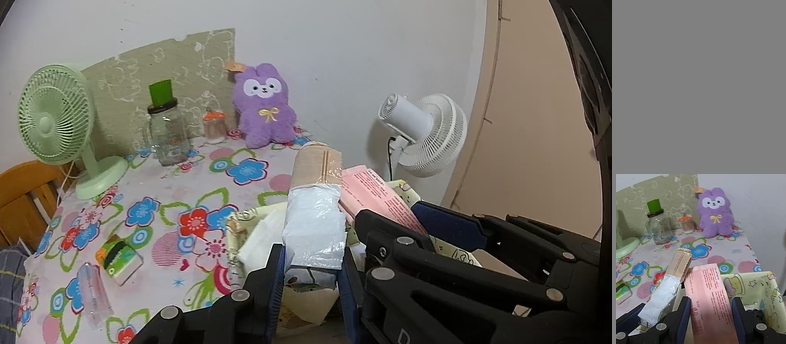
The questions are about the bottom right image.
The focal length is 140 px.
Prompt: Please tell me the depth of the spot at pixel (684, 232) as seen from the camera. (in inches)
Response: Its depth is about 24.1 inches.

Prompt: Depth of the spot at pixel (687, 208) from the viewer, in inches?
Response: Close to 24.4 inches.

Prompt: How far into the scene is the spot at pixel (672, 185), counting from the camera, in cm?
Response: Somewhere near 55.3 centimetres.

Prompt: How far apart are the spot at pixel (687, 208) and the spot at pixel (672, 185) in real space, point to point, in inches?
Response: Estimated: 5.3 inches.

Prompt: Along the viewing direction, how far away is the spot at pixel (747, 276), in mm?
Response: Looks like 206 millimetres.

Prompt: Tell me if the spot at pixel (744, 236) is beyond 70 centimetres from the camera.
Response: No

